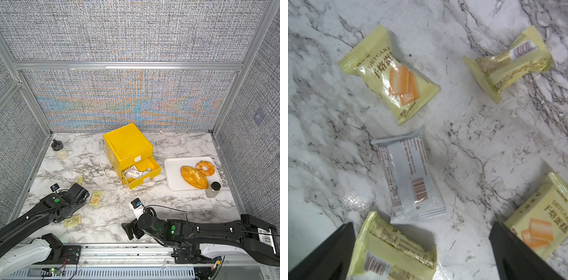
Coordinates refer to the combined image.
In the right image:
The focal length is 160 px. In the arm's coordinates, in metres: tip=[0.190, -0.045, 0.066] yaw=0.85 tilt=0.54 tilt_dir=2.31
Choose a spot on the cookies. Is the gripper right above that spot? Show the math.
Cookies: at (390, 75)
Spot straight below the gripper: (416, 204)
Offset right in the image ≈ -0.023 m
Offset up in the image ≈ 0.109 m
Image right, in the arm's axes = (cos(yaw), sin(yaw)) = (cos(0.85), sin(0.85)) = (0.660, 0.751)
Image up, in the arm's axes = (-sin(yaw), cos(yaw)) = (-0.751, 0.660)
Move = offset right * image right + offset up * image up = -0.023 * (0.660, 0.751) + 0.109 * (-0.751, 0.660) = (-0.097, 0.055) m
Target = tip + move = (0.190, -0.045) + (-0.097, 0.055) = (0.093, 0.010) m
Length of the move = sqrt((-0.097)^2 + 0.055^2) = 0.112 m
Lined up (within 0.02 m)? 0.112 >= 0.02, so no
